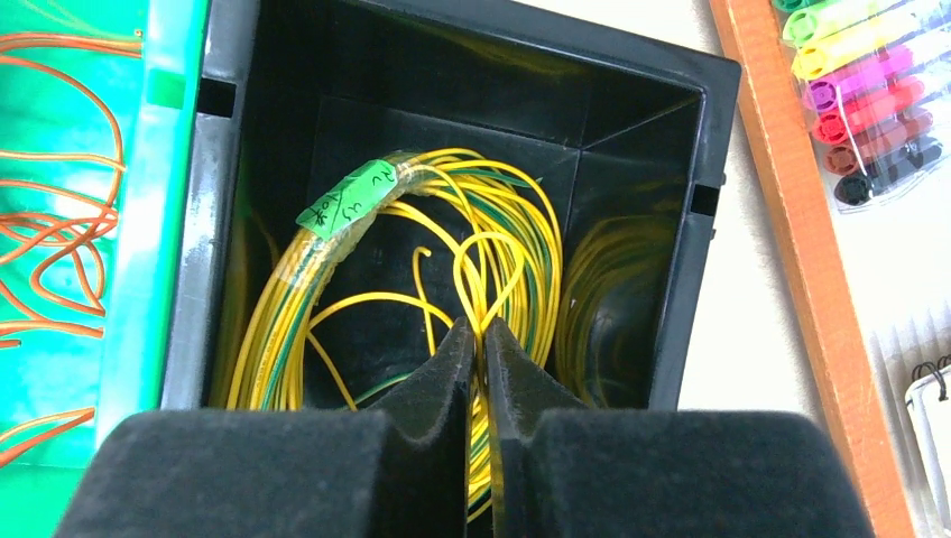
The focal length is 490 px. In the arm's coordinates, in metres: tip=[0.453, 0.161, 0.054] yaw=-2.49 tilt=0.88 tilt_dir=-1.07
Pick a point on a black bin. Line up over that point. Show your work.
Black bin: at (582, 101)
Spot straight below the gripper: (462, 314)
Error right in the image ~ 0.027 m
Error up in the image ~ 0.065 m
Image right, in the arm's axes = (cos(yaw), sin(yaw)) = (cos(-2.49), sin(-2.49)) = (-0.795, -0.606)
Image up, in the arm's axes = (-sin(yaw), cos(yaw)) = (0.606, -0.795)
Move = error right * image right + error up * image up = 0.027 * (-0.795, -0.606) + 0.065 * (0.606, -0.795) = (0.018, -0.068) m
New position = tip + move = (0.453, 0.161) + (0.018, -0.068) = (0.471, 0.093) m
Length of the move = sqrt(0.018**2 + (-0.068)**2) = 0.070 m
Lined up to begin with (within 0.02 m)? 0.070 >= 0.02, so no
